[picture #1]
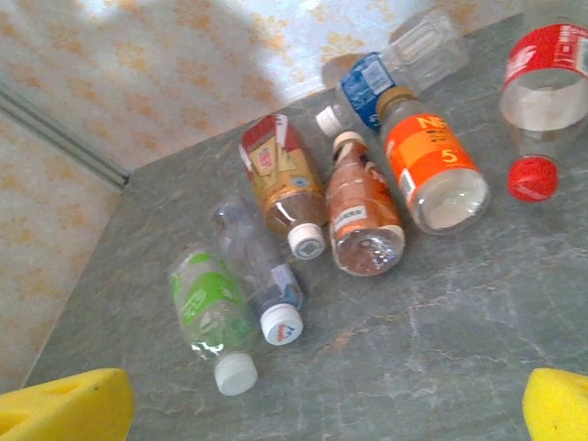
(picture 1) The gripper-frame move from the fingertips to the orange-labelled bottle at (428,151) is 8 cm to the right, 0 cm up and 22 cm forward.
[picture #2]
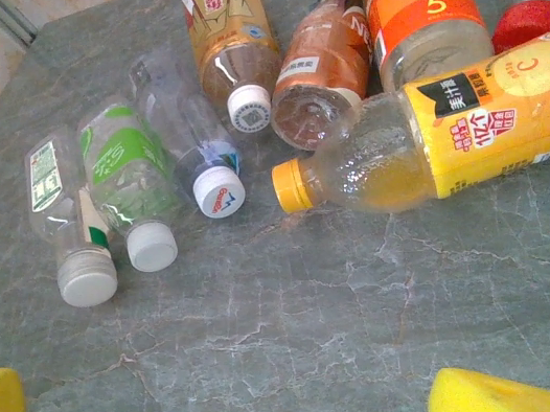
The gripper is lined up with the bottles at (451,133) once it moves 10 cm to the right and 3 cm up.
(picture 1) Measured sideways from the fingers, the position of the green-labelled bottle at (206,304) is 11 cm to the left.
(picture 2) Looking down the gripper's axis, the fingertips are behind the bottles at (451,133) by 12 cm.
